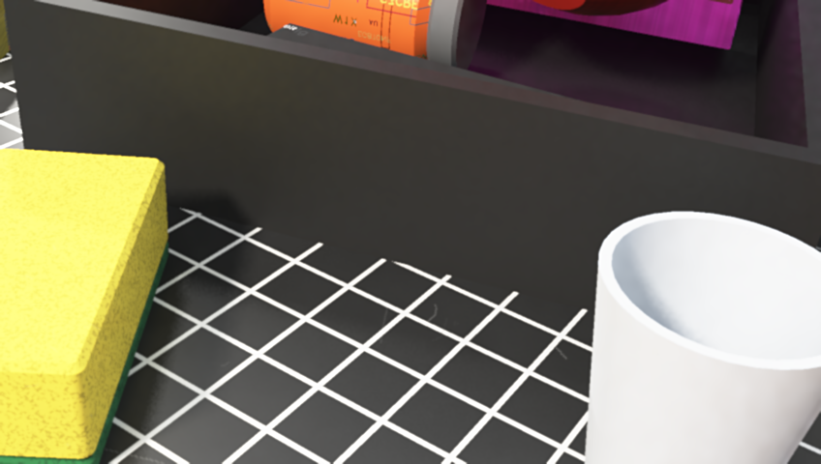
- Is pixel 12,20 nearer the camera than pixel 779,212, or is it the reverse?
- Pixel 779,212 is in front.
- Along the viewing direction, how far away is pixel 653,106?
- 50.9 cm.
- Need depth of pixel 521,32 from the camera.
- 58.3 cm from the camera.
